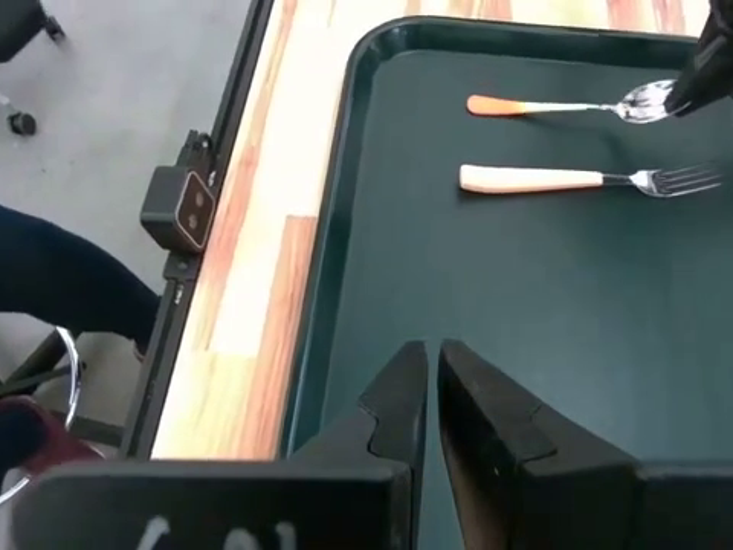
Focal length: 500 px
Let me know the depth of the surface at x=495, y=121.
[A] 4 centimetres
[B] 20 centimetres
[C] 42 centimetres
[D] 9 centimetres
C
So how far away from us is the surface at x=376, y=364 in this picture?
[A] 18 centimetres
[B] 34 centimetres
B
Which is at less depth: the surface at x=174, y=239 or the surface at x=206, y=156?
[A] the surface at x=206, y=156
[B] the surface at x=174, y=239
B
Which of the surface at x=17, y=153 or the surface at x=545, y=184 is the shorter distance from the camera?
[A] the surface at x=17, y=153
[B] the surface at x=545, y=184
B
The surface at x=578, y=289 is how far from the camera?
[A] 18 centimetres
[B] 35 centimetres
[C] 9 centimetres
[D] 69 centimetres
B
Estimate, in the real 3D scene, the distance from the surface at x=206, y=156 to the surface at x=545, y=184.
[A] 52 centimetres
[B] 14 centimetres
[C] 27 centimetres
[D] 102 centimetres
C
